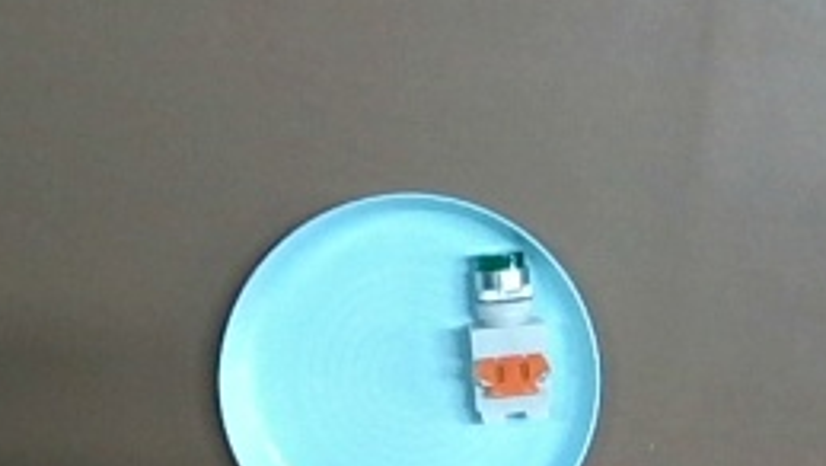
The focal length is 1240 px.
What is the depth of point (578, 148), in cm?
60.8
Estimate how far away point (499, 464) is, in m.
0.616
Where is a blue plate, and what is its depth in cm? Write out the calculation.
Location: (358, 438)
Endpoints: (221, 381), (597, 381)
Span in the image = 597 - 221 = 376 px
True span ≈ 18.3 cm
Depth = focal length · true span / span in the image = 1240 · 18.3 / 376 = 60.4 cm
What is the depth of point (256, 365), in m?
0.604
